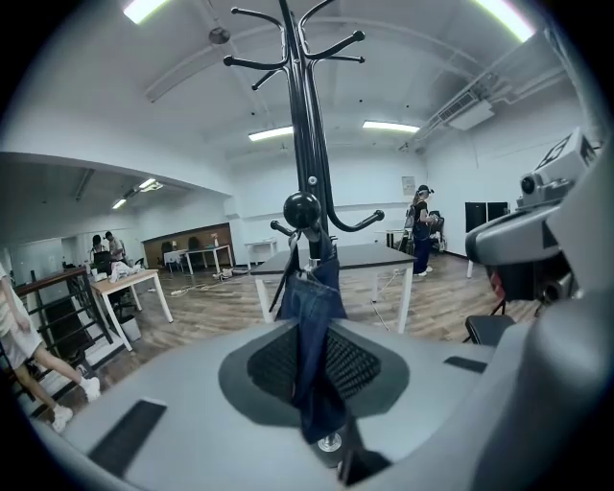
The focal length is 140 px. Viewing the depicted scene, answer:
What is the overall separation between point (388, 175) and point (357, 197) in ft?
3.514

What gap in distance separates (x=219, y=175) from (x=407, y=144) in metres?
4.782

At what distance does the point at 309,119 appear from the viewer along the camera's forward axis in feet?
0.550

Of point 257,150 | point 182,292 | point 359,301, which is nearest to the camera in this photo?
point 359,301

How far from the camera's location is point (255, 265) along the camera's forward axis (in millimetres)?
3827

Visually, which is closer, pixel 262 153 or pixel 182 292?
pixel 182 292

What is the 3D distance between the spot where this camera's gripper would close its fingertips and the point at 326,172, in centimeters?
18.2

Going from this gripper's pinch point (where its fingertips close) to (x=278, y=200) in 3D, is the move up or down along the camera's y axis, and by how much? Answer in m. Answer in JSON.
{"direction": "up", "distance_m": 1.168}

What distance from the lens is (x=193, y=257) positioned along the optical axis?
3864 mm

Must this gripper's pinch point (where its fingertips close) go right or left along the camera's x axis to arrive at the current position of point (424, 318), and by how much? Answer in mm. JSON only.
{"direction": "right", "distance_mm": 1202}

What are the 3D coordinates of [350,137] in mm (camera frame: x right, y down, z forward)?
(1022, -2584, 2919)

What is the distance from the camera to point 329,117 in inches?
92.84

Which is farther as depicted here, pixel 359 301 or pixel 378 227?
pixel 378 227

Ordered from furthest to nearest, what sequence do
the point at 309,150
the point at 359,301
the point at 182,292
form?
the point at 182,292 > the point at 359,301 > the point at 309,150

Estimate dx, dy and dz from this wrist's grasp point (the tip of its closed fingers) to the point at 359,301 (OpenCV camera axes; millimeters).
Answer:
(671, 691, 1673)

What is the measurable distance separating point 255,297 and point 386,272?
7.689ft

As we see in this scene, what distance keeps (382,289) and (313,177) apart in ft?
7.301

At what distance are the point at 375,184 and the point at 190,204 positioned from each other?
204.26 inches

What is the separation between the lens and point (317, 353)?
8.9 cm

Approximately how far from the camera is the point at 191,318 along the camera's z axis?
1.525 metres

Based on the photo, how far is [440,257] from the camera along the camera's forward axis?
2.800 meters

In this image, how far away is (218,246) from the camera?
3.593 m

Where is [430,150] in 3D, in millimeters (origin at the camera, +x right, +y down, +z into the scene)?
(3294, -2575, 2774)

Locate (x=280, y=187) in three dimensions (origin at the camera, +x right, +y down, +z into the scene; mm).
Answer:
(-677, -1444, 3421)

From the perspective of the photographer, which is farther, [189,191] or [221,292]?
[189,191]

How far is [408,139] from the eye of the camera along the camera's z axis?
2.766 metres

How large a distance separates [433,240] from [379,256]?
339.6 centimetres
